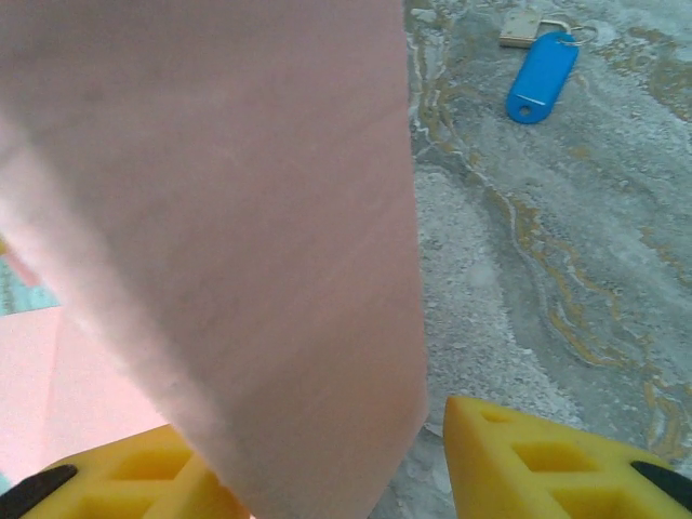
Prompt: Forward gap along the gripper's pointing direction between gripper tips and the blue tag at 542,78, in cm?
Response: Looks like 15.7 centimetres.

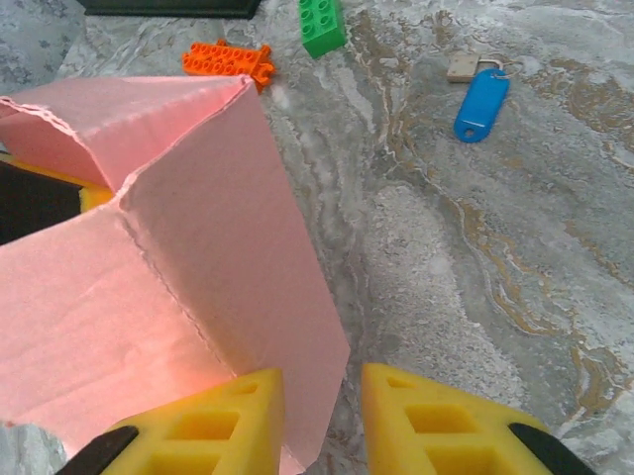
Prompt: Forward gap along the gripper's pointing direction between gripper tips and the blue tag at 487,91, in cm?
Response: Looks like 18.5 centimetres.

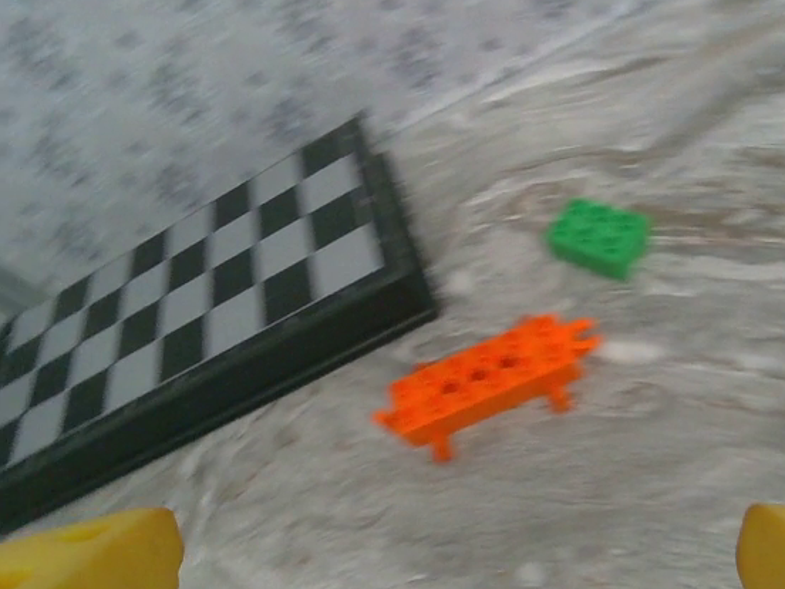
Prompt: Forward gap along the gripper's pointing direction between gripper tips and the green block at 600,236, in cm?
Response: Looks like 21.9 centimetres.

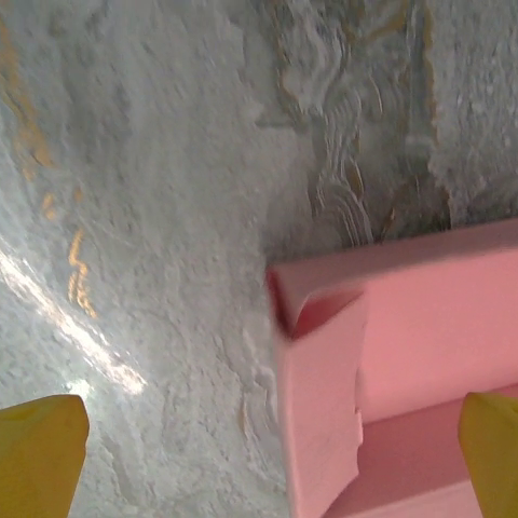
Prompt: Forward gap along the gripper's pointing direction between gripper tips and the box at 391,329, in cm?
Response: Looks like 8.7 centimetres.

